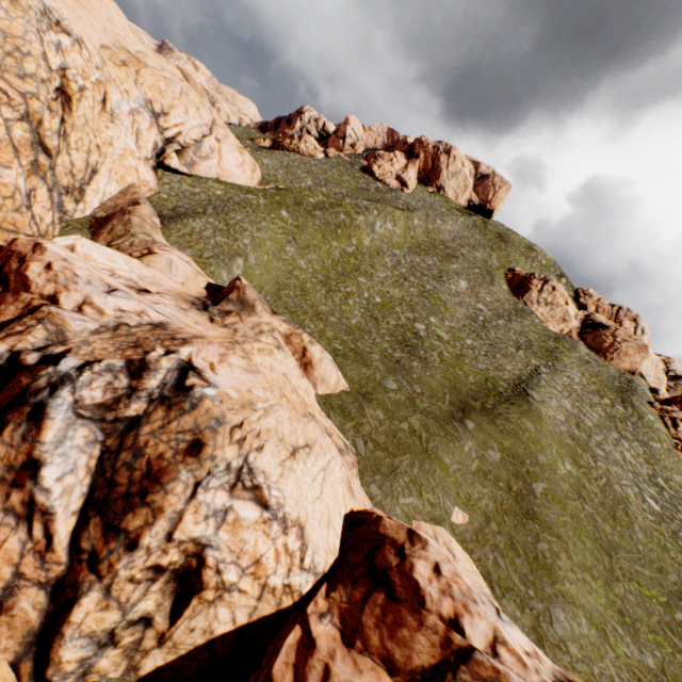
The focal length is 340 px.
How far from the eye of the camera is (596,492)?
2573cm

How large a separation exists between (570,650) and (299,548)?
13.8 metres

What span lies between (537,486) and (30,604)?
25827 mm

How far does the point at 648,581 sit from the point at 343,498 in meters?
21.9

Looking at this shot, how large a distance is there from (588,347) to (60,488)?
2476 inches

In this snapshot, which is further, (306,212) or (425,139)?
(425,139)

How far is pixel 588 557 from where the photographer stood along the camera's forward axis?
20.0 meters

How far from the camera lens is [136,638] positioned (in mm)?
8969

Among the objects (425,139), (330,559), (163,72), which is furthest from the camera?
(425,139)

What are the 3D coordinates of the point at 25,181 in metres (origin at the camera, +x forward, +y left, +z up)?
(20.47, 18.97, 9.56)

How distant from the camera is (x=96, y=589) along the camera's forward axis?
8312mm

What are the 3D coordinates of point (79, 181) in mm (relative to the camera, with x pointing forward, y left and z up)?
(25547, 19599, 11935)

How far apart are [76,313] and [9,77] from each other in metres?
16.9

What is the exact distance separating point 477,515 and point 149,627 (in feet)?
54.8

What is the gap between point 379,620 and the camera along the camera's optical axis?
9781mm

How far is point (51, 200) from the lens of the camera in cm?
2288

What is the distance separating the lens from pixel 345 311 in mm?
34531

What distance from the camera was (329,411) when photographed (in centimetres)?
2161

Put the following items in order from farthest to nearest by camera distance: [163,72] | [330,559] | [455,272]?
[455,272] > [163,72] > [330,559]

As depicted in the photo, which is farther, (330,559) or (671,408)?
(671,408)

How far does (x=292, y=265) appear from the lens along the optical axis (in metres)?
34.8

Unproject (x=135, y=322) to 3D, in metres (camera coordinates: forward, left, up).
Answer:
(13.06, 7.86, 0.71)

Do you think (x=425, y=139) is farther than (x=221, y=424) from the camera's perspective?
Yes
